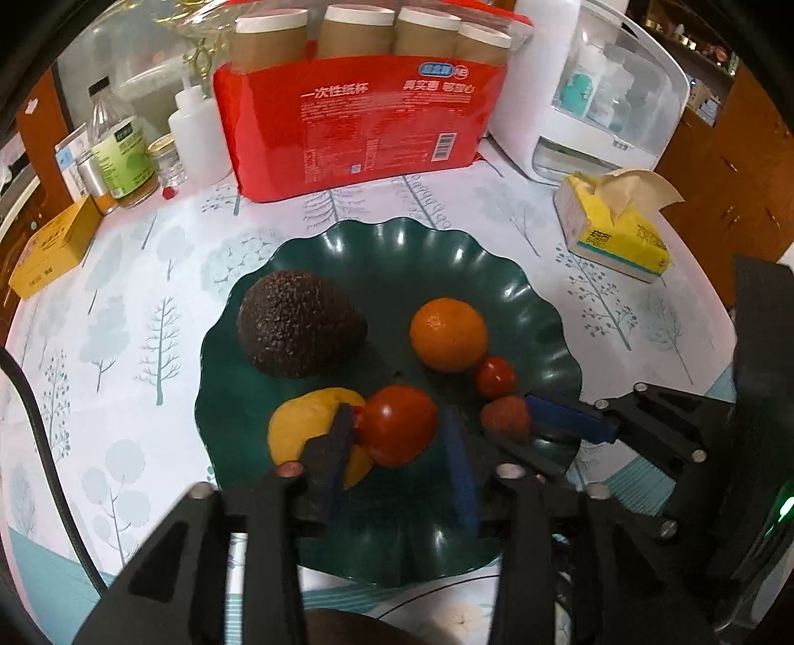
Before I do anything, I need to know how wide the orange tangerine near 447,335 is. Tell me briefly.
4.3 centimeters

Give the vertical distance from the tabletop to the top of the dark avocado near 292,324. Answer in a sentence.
Its top is 6.1 centimeters up.

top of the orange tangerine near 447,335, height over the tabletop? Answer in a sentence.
Its top is 4.2 centimeters up.

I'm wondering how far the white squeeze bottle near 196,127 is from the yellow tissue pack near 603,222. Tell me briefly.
Just about 43.4 centimeters.

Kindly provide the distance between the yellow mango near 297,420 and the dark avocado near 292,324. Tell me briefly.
~4.6 centimeters

